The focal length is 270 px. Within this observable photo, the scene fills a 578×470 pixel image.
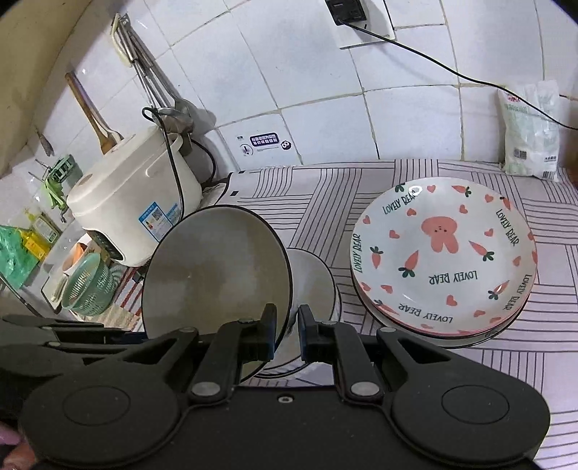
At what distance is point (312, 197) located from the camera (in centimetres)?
42.5

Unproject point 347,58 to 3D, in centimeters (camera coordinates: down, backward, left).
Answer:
(-27.9, -30.9, -9.1)

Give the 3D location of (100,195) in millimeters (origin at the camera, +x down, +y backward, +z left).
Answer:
(-93, -364, 303)

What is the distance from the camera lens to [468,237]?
242 millimetres

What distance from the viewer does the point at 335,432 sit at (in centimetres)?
4.5

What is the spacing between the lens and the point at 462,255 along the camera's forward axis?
23.3 centimetres

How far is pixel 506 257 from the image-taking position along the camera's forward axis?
0.666 ft

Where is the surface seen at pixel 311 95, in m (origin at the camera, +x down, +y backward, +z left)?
(-0.251, -0.382, -0.043)

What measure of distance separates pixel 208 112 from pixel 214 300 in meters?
0.442

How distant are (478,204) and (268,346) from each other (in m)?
0.291

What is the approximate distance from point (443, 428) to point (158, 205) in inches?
19.66

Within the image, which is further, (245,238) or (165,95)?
(165,95)

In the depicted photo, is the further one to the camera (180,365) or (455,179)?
(455,179)

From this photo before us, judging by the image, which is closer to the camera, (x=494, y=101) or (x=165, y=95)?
(x=494, y=101)

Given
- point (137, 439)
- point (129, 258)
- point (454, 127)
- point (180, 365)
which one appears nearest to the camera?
point (137, 439)

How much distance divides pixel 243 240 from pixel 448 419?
0.147 m

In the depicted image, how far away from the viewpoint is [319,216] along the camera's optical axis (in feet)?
1.280

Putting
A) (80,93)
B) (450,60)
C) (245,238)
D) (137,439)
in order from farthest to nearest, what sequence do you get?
1. (80,93)
2. (450,60)
3. (245,238)
4. (137,439)

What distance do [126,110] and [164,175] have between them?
0.292m

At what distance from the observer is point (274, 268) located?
0.160 m

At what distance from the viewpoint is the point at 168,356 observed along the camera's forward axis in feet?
0.230

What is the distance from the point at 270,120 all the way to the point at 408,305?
0.389 meters

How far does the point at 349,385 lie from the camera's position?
58 millimetres
